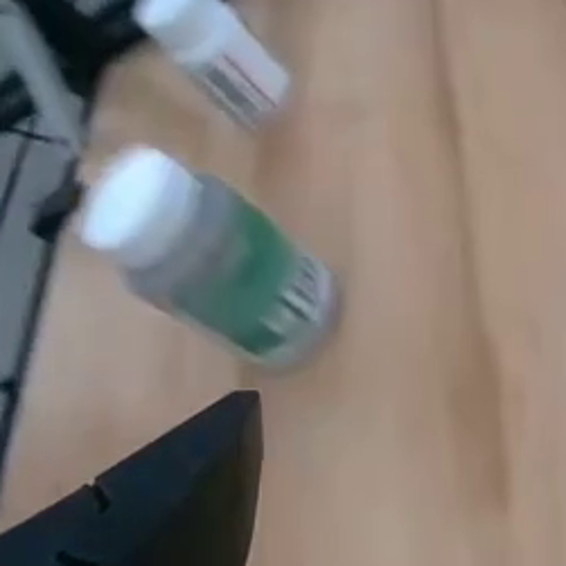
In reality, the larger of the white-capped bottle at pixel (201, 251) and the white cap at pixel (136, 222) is the white-capped bottle.
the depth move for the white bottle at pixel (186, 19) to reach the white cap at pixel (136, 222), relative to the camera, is closer
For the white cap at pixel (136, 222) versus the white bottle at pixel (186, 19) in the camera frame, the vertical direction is down.
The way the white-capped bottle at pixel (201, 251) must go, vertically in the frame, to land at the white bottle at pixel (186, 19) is up.
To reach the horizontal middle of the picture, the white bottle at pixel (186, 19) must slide right.
